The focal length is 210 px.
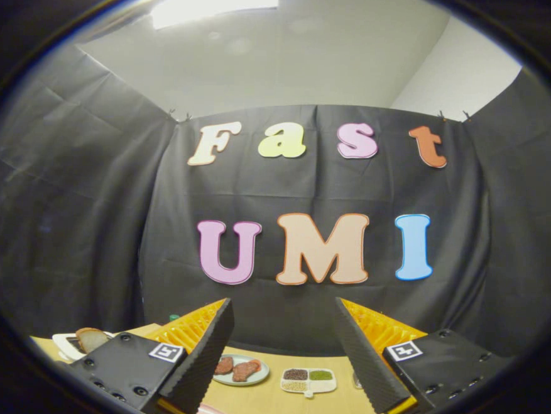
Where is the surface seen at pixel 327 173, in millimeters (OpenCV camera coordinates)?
(209, -158, 807)

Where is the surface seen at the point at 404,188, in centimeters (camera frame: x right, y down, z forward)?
(50.6, -9.3, 70.1)

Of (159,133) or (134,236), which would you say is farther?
(159,133)

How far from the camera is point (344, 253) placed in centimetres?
68.7

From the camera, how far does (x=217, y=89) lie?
171.2 centimetres

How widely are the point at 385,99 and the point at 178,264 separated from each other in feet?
8.231

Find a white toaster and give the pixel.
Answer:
(65, 345)

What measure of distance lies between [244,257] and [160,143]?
973 millimetres

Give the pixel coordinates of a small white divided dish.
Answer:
[308, 380]

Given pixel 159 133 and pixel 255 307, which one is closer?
pixel 255 307

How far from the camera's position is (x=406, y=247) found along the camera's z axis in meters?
0.631

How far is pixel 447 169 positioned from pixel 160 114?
5.506ft

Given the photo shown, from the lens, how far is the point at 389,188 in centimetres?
71.9

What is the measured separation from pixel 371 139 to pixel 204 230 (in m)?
0.874

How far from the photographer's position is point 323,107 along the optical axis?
0.940m

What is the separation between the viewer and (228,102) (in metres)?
1.908

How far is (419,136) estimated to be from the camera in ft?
2.477

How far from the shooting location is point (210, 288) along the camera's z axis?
774 millimetres

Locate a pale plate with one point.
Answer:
(261,377)

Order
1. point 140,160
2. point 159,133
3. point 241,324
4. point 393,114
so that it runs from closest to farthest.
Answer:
point 241,324
point 393,114
point 140,160
point 159,133
